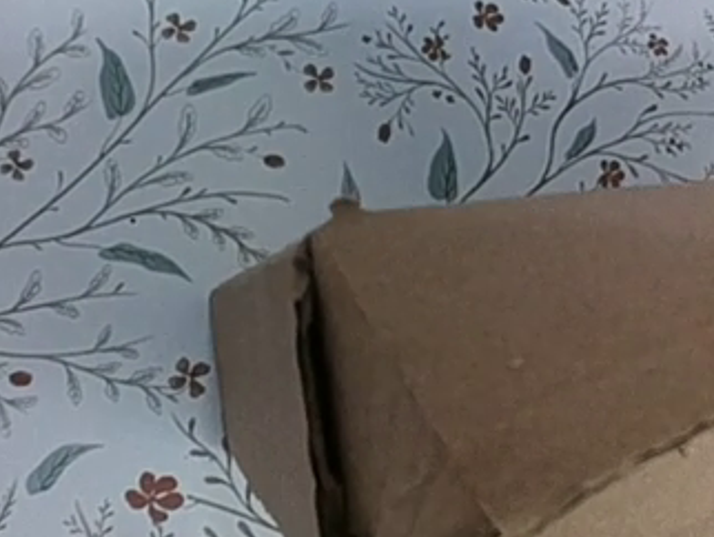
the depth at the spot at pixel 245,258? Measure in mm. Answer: Close to 288 millimetres.
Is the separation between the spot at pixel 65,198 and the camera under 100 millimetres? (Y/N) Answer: N
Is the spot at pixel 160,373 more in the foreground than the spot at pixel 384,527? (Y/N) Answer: N
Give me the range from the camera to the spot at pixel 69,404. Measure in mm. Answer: About 259 millimetres.
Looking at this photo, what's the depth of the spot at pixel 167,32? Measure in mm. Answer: Approximately 294 millimetres.
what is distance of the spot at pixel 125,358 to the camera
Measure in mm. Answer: Roughly 268 millimetres.
